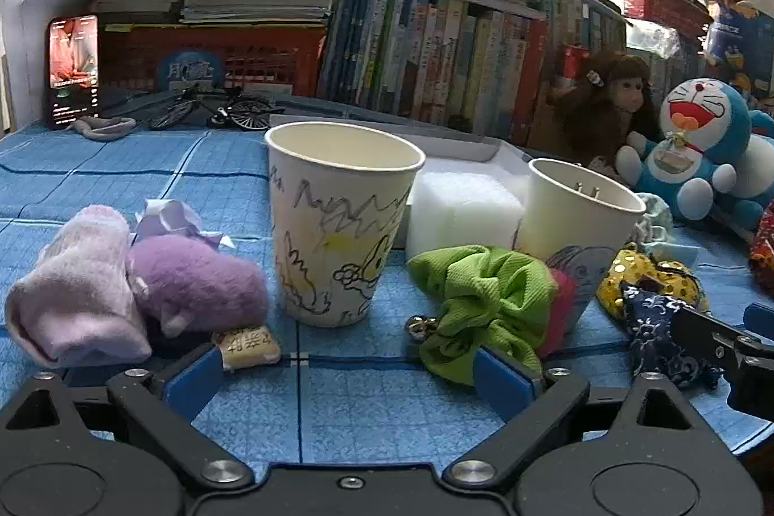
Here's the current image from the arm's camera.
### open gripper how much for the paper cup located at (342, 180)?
6.1 centimeters.

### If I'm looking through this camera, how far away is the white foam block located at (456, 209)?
23.2 centimeters.

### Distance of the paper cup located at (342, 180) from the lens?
17.2 centimeters.

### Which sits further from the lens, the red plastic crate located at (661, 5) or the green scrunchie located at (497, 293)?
The red plastic crate.

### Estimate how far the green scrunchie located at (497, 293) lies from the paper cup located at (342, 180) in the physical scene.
8.4 centimeters.

